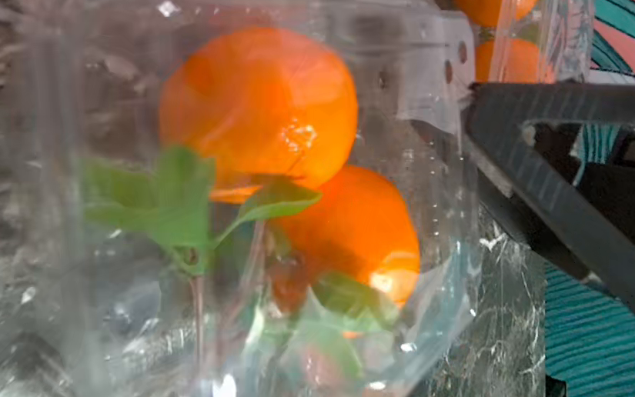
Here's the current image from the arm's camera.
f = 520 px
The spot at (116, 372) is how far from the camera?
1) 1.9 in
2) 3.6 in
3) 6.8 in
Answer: 3
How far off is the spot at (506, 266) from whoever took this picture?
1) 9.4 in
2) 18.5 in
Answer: 2
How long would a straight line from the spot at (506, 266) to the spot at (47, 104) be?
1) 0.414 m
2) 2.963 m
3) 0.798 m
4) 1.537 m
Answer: 1
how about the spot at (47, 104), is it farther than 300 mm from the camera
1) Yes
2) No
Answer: 2
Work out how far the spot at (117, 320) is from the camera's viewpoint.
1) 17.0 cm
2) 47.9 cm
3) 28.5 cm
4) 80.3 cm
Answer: 1
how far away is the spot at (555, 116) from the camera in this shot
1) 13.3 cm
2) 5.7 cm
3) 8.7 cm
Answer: 1
